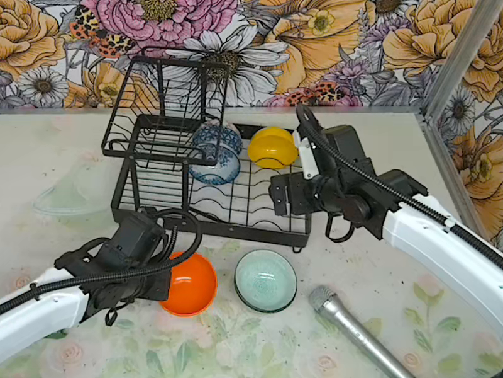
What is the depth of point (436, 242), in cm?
52.2
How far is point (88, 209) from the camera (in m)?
1.061
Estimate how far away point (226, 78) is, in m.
1.212
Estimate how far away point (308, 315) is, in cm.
90.3
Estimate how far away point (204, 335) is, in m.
0.875
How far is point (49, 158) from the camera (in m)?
1.145
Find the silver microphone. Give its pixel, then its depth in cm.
(324, 297), 87.9 cm
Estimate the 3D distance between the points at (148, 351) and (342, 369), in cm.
34.3
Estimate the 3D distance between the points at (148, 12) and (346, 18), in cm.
44.4
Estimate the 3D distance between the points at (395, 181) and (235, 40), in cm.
62.0
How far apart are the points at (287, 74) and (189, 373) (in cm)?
72.5
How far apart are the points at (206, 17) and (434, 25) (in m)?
0.525
